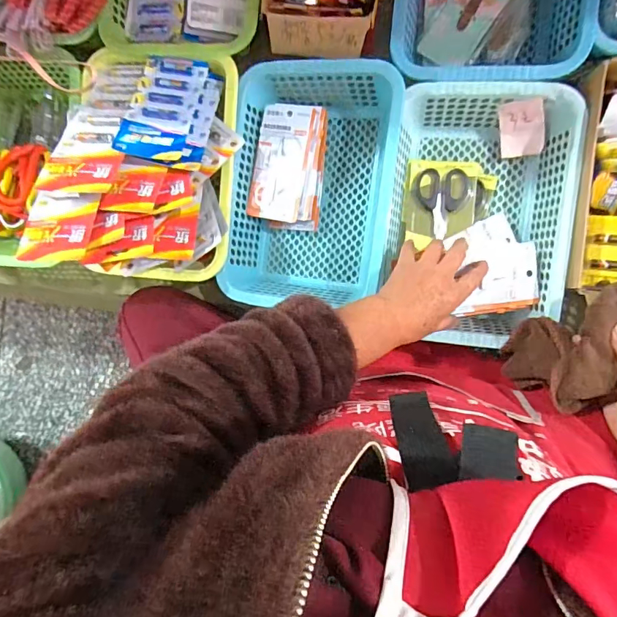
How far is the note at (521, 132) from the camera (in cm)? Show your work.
Endpoints: (521, 99), (521, 157)
Actual span ≈ 7.3 cm
Apparent span = 157 − 99 = 58 px
Focal length ≈ 450 px
Distance from the camera = focal length × actual span / apparent span = 450 × 7.3 / 58 = 56.6 cm
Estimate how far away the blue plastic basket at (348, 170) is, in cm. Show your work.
Endpoints: (301, 59), (273, 305)
Actual span ≈ 33.1 cm
Apparent span = √((301 − 273)² + (305 − 59)²) = 248 px
Distance from the camera = focal length × actual span / apparent span = 450 × 33.1 / 248 = 60.1 cm
